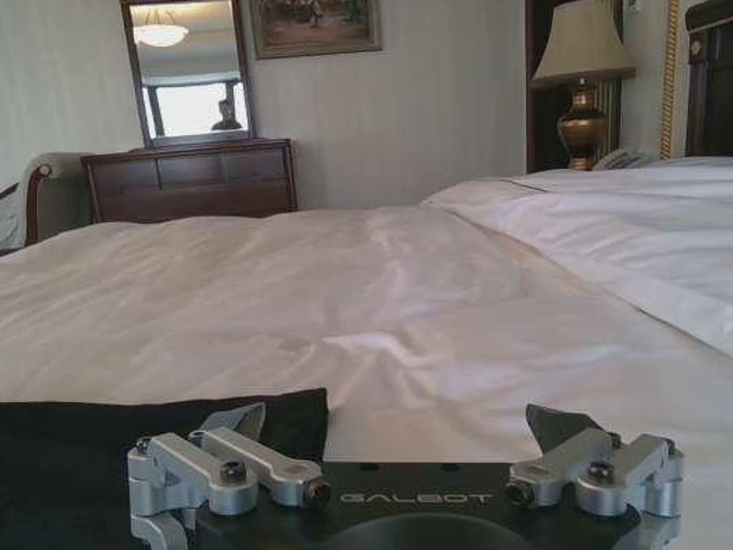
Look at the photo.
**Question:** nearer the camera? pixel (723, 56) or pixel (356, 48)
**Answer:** pixel (723, 56)

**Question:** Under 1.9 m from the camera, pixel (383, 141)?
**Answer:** no

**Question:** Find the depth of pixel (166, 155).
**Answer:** 3.13 m

